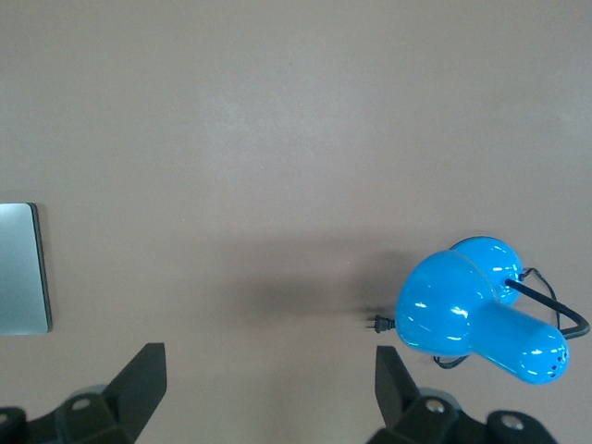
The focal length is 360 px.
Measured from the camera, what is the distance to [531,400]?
24.16 inches

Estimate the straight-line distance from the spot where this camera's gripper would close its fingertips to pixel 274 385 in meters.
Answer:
0.487

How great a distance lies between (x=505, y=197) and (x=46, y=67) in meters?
0.730

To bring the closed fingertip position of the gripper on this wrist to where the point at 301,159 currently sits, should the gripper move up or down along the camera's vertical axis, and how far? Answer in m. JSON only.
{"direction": "up", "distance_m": 0.158}

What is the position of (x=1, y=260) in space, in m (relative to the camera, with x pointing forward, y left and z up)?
(0.555, 0.465, -0.058)

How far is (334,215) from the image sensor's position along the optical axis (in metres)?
0.564

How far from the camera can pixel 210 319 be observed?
0.583 m

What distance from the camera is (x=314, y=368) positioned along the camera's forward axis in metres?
0.598

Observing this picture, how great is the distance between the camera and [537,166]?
559mm

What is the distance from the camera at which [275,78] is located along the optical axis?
53.4cm

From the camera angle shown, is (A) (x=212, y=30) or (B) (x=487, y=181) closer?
(A) (x=212, y=30)

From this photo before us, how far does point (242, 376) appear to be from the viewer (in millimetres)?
597

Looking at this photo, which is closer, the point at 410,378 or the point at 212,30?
the point at 410,378

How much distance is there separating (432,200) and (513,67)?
23.2 cm

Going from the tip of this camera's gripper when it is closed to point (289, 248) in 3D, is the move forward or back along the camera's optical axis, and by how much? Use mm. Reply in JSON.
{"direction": "forward", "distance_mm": 406}

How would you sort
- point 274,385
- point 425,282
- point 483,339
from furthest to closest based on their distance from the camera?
point 274,385
point 425,282
point 483,339

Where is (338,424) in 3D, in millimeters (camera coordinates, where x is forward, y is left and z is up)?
(613, -68, -346)

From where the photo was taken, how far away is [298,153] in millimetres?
550

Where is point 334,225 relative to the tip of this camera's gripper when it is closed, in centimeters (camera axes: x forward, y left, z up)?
(40.3, -6.8, 5.7)

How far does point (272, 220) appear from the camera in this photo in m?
0.563

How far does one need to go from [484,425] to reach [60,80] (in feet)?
2.134

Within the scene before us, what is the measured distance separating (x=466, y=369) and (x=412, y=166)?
357 millimetres

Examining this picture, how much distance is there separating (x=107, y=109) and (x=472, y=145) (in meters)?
0.561

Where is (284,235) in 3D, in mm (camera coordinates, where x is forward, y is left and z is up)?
(567, 22, -19)

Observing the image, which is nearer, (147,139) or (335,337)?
(147,139)

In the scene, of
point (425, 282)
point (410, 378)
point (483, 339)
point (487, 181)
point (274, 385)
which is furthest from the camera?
point (274, 385)

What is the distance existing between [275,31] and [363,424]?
2.139ft
